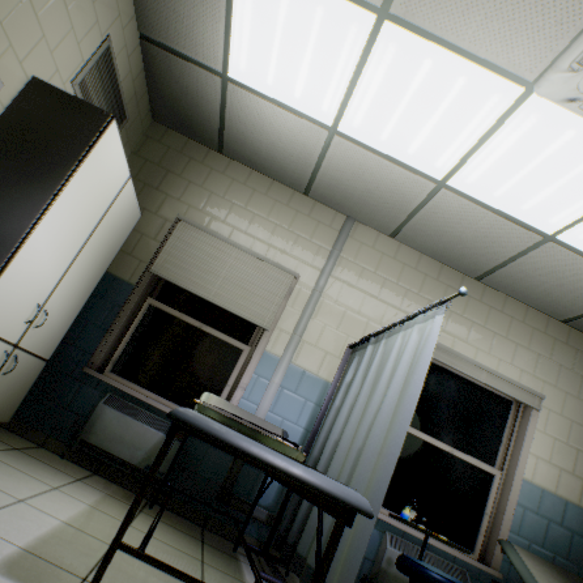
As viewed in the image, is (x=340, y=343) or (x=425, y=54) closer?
(x=425, y=54)

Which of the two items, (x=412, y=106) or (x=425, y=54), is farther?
(x=412, y=106)

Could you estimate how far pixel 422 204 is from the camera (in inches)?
157

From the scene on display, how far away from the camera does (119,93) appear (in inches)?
143

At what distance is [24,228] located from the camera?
225cm

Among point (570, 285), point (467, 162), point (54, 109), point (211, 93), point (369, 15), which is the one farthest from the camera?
point (570, 285)

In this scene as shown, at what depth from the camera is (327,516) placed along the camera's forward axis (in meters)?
2.35

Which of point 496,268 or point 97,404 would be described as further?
point 496,268

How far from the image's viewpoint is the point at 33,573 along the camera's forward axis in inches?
51.3

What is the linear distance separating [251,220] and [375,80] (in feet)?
5.74

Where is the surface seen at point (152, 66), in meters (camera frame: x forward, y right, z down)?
(3.80, -1.25, -1.99)

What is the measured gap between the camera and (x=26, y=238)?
2.24 meters

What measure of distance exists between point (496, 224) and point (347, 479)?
102 inches

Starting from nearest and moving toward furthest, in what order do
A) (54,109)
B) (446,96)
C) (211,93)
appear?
(54,109) < (446,96) < (211,93)

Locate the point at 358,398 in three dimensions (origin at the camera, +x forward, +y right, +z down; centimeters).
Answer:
(286, 45, 74)

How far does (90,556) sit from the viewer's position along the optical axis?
5.46ft

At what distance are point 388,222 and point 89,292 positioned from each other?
2908 millimetres

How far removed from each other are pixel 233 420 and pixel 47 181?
1.81 metres

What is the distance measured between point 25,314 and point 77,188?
2.84 feet

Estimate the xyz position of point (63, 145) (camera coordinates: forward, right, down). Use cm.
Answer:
(246, -137, -86)

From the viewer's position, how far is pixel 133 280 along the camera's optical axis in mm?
3875

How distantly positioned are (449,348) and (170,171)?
3317mm

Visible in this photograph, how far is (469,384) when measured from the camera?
4.41m
